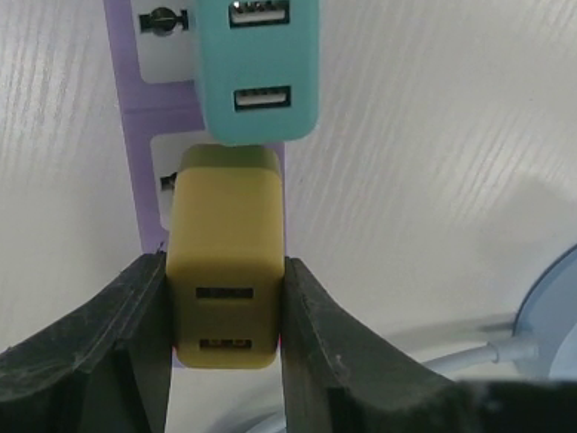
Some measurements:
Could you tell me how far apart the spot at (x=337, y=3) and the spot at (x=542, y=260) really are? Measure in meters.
0.150 metres.
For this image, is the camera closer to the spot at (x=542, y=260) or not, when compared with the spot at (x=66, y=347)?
No.
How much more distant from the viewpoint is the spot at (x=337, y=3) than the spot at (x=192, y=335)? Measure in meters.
0.061 metres.
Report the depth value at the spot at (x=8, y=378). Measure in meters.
0.069 metres.
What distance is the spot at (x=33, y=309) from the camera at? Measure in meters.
0.228 metres.
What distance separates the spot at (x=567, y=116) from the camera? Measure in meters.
0.230 metres.
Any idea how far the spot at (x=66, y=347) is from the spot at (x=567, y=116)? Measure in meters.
0.211 metres.
